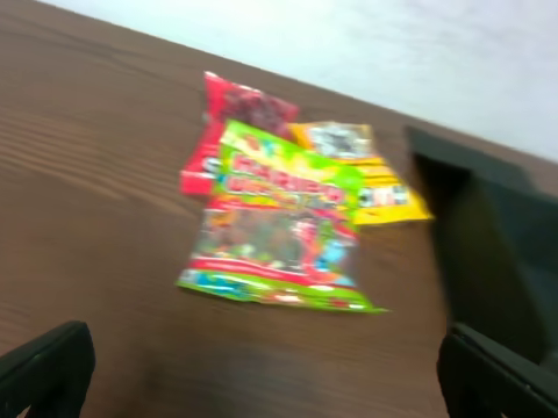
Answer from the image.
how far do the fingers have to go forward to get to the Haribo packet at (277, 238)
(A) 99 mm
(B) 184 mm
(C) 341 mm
(B) 184 mm
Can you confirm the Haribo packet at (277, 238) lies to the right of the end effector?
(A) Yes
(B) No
(A) Yes
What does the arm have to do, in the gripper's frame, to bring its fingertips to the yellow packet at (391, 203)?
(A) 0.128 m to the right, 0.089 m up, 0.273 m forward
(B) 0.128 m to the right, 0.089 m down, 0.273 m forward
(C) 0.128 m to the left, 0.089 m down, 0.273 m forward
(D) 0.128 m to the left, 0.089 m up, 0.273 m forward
(B) 0.128 m to the right, 0.089 m down, 0.273 m forward
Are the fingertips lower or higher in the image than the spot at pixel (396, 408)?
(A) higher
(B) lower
(A) higher
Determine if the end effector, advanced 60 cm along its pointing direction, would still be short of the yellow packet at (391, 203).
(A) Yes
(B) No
(B) No
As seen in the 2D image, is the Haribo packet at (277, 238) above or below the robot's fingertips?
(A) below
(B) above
(B) above
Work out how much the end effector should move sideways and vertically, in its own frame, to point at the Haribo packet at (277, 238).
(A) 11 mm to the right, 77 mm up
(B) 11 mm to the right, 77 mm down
(B) 11 mm to the right, 77 mm down
